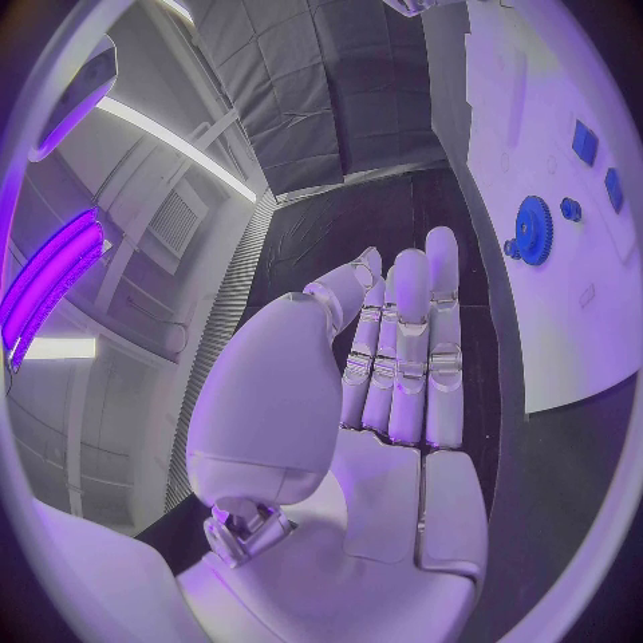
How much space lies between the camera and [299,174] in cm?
110.5

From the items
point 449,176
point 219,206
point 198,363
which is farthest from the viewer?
point 219,206

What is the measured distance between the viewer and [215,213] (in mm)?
1737

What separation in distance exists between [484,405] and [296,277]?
37.40 inches

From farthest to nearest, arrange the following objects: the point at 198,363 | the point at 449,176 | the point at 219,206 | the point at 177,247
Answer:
the point at 219,206 → the point at 177,247 → the point at 198,363 → the point at 449,176

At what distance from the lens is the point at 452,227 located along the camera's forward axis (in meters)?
0.688

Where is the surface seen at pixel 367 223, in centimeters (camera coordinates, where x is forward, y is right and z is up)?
(88.9, 22.3, 42.0)

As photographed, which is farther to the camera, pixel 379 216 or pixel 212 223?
pixel 212 223

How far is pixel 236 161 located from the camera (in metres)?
1.948

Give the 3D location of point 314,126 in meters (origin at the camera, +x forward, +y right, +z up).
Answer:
(0.826, -0.063, 0.911)

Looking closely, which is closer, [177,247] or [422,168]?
[422,168]

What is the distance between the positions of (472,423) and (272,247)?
1.285 metres

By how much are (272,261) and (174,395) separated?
117.0cm

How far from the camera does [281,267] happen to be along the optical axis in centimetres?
103.3

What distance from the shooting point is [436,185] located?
0.794 metres

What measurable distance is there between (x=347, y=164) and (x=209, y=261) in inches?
54.51

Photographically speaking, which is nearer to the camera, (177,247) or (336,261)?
(336,261)

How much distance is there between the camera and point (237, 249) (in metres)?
1.379

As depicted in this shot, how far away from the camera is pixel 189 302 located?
1.384 m

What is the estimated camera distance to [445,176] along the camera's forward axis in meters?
0.787

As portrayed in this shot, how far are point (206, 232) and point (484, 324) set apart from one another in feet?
7.636

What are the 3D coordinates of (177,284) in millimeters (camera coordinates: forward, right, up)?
(1448, -1461, 305)

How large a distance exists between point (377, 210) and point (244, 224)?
1228 mm
